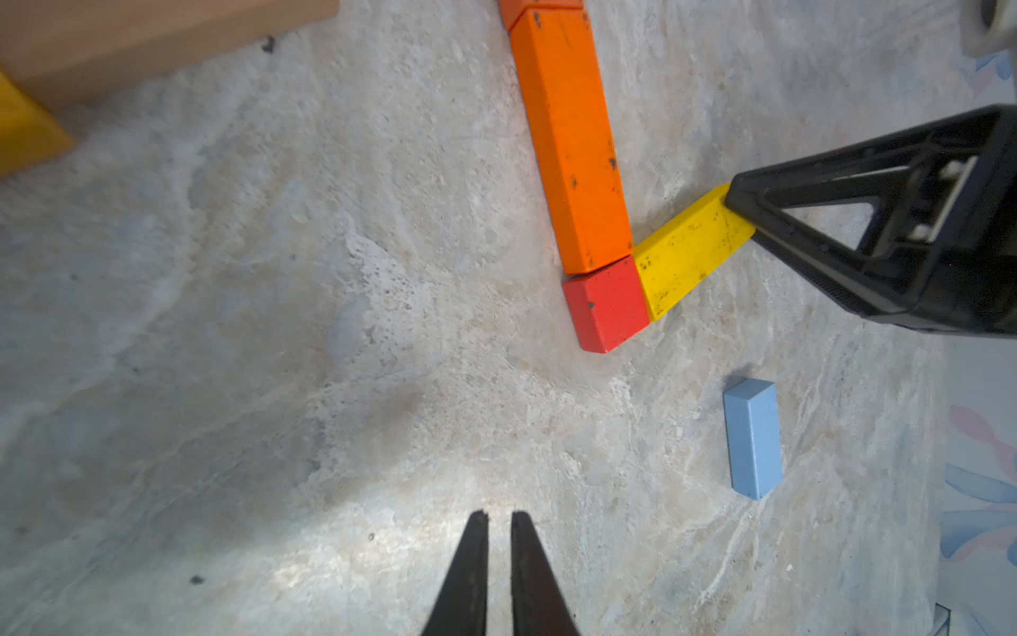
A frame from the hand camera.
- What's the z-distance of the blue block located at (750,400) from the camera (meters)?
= 0.200
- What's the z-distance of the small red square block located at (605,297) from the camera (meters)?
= 0.144
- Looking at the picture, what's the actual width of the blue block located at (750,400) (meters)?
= 0.030
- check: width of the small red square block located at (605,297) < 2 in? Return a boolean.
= true
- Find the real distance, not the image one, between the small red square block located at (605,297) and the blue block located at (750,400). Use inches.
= 4.9
